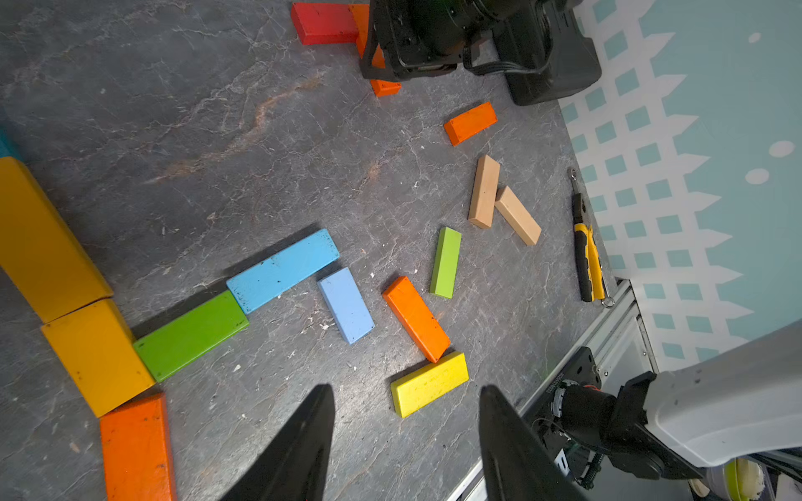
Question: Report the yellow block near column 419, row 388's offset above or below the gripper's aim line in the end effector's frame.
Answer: down 15.9 centimetres

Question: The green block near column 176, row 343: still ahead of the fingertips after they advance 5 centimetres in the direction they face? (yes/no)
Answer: yes

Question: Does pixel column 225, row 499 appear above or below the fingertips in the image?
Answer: below

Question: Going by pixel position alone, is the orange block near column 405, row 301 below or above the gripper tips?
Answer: above

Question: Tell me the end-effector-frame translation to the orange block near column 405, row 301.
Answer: right 0.1 centimetres, then down 9.1 centimetres, then forward 16.7 centimetres

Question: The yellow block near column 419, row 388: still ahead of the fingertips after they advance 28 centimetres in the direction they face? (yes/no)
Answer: no

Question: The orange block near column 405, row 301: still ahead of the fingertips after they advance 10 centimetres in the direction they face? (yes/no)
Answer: yes

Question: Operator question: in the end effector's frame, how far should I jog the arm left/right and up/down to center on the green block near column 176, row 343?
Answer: left 15.4 centimetres, then down 5.4 centimetres

